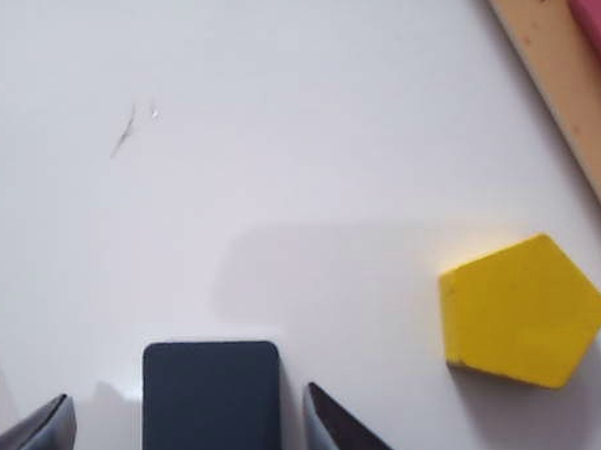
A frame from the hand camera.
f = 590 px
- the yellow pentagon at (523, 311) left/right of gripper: Right.
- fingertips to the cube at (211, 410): 0.2 inches.
